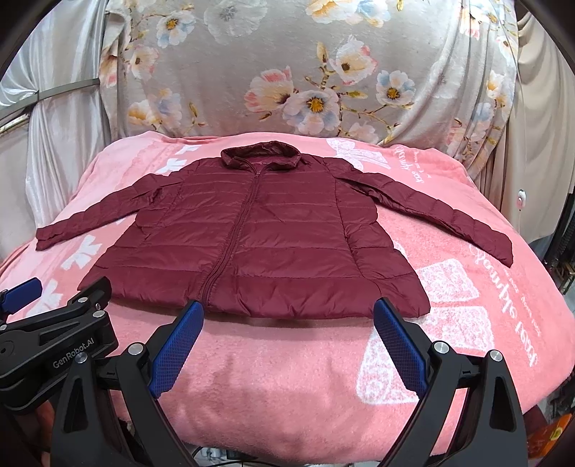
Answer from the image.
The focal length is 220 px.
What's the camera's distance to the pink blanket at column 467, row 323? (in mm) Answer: 219 mm.
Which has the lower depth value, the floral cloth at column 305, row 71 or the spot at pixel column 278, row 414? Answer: The spot at pixel column 278, row 414.
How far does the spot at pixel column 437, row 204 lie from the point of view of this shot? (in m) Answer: 0.464 m.
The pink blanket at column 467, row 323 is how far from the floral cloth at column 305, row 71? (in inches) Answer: 32.3 in.
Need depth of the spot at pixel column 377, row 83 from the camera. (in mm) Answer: 615 mm.
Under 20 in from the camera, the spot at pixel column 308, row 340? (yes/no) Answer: Yes.
